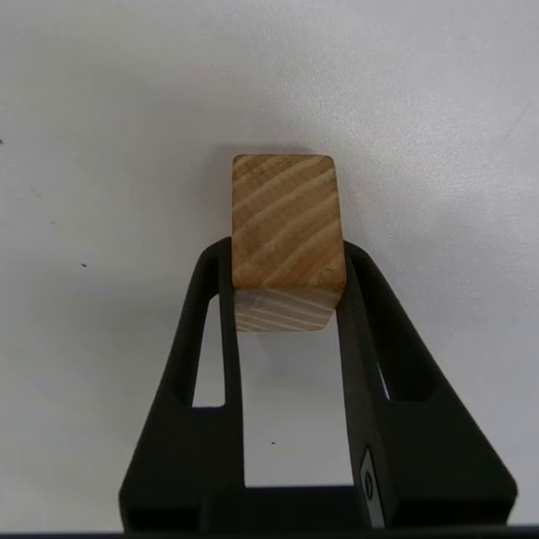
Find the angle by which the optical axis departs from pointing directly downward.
Roughly 21°
